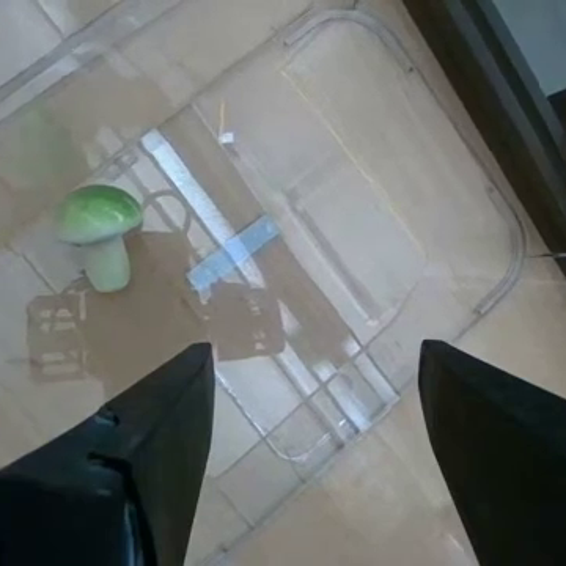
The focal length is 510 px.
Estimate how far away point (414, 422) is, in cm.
22.1
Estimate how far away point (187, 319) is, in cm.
19.7
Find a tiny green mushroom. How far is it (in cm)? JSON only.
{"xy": [99, 213], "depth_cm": 16.3}
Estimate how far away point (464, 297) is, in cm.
22.5
